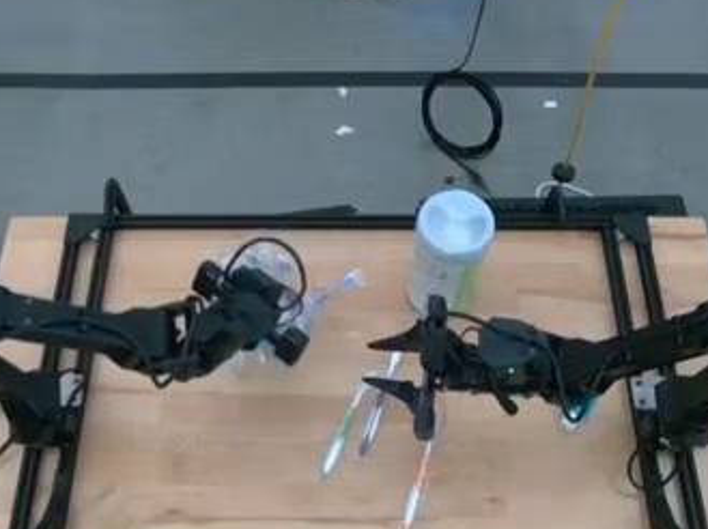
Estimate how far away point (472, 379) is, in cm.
82.0
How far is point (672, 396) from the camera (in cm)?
89.5
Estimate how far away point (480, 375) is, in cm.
82.4
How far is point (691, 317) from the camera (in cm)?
71.2
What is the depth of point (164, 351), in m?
0.798
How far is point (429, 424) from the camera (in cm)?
80.6
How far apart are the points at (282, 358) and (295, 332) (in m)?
0.042
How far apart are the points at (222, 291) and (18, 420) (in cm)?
31.4
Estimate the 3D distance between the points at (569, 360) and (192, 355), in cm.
44.4
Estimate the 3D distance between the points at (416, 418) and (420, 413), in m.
0.007
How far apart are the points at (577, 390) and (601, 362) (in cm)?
4.5
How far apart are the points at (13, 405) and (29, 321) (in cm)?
22.5
